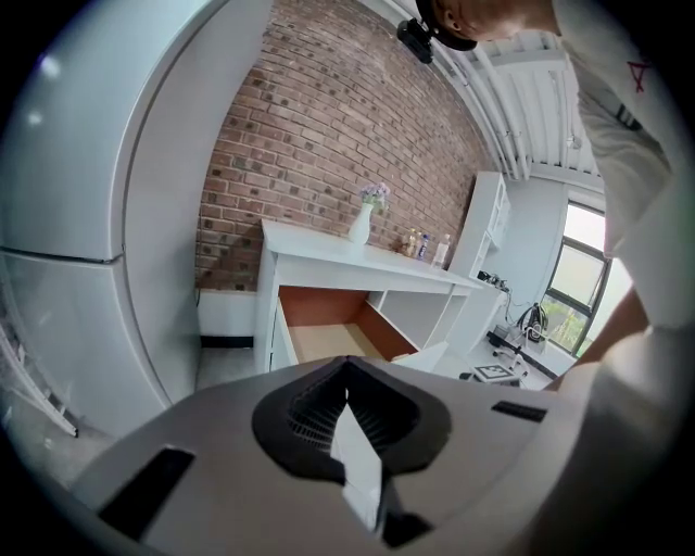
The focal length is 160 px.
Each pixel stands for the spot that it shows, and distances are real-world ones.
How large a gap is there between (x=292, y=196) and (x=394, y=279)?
2.073 feet

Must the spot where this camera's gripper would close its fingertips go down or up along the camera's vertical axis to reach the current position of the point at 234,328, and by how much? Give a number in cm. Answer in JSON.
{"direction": "down", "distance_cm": 23.2}

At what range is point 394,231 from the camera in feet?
3.780

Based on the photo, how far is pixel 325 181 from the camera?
30.64 inches

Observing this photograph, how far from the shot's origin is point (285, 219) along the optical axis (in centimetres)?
75.8

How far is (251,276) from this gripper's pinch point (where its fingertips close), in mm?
845

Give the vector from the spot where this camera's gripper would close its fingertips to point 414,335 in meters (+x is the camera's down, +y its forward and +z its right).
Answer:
(0.294, 0.832, 0.386)

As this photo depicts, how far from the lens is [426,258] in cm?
149.1

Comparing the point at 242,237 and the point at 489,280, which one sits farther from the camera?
the point at 489,280

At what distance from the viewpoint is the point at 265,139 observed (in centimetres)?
55.8

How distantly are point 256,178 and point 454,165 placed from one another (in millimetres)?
1645

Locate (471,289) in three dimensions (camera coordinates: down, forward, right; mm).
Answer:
(70, 922, 788)

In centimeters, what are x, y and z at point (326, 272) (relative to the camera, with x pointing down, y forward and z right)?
(-1.4, 35.1, -5.1)

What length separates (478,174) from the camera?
1359 millimetres

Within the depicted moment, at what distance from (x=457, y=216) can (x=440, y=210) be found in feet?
1.239

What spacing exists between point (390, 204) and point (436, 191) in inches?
21.54

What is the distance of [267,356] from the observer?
36.4cm

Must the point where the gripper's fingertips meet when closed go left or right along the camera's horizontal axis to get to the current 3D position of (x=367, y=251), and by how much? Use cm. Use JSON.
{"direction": "right", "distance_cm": 5.9}

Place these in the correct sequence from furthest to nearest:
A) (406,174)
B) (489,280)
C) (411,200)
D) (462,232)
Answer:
(489,280), (462,232), (411,200), (406,174)

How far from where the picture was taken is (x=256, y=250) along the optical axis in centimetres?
74.3

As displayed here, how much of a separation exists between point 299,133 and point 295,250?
0.759m

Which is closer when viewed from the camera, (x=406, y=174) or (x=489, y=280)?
(x=406, y=174)

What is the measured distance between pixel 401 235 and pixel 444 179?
71.0 centimetres

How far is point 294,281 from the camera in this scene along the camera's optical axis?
1.079 ft

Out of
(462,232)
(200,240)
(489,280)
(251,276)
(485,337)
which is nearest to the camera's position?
(200,240)

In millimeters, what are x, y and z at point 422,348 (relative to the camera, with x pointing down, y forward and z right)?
(410, 881, 429)

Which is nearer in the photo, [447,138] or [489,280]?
[447,138]
